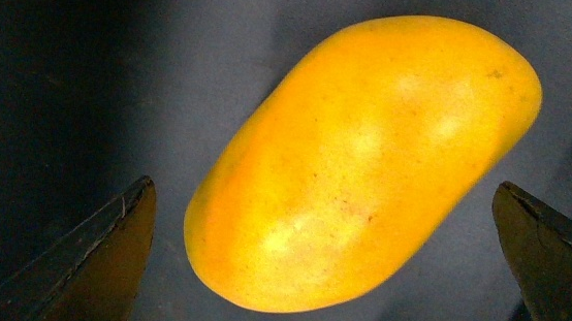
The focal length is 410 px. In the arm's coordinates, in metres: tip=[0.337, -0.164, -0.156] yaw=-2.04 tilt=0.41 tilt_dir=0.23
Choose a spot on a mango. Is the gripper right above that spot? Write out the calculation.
Mango: at (364, 162)
Spot straight below the gripper: (322, 194)
Error right in the picture ~ 0.009 m
Error up in the picture ~ 0.009 m
Picture right, in the arm's axes = (cos(yaw), sin(yaw)) = (cos(-2.04), sin(-2.04)) = (-0.452, -0.892)
Picture up, in the arm's axes = (-sin(yaw), cos(yaw)) = (0.892, -0.452)
Move = error right * picture right + error up * picture up = 0.009 * (-0.452, -0.892) + 0.009 * (0.892, -0.452) = (0.004, -0.012) m
New position = tip + move = (0.337, -0.164) + (0.004, -0.012) = (0.341, -0.176) m
Length of the move = sqrt(0.004**2 + (-0.012)**2) = 0.013 m
Lined up (within 0.02 m)? 0.013 < 0.02, so yes
